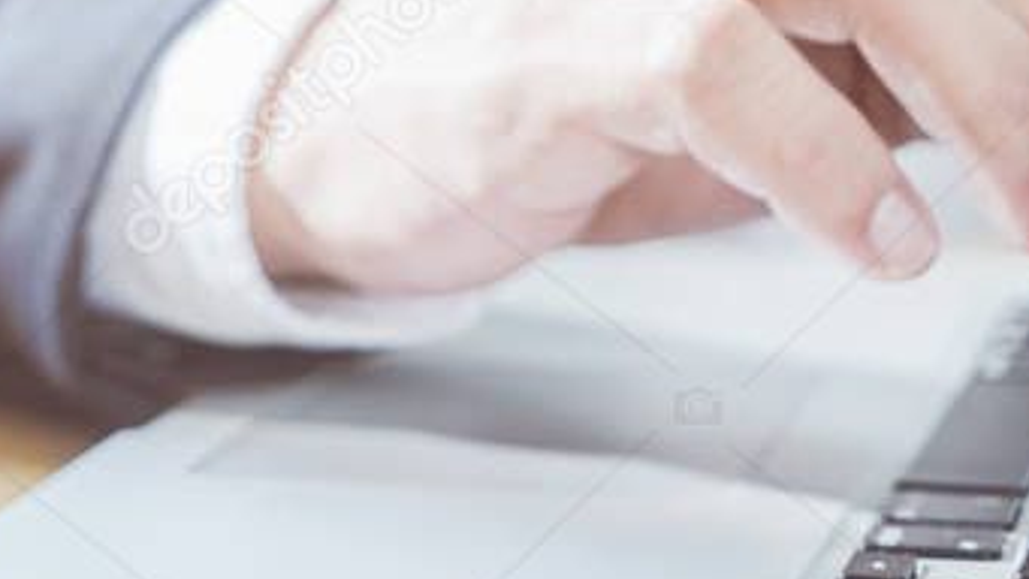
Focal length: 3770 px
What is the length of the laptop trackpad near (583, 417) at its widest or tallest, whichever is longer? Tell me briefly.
12.2 centimetres, roughly.
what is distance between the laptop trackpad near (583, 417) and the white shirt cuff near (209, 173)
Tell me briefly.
That's roughly 9.6 centimetres.
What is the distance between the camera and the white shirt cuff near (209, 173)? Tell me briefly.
I'd estimate 68.2 centimetres.
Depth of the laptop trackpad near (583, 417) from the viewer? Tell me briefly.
62.1 centimetres from the camera.
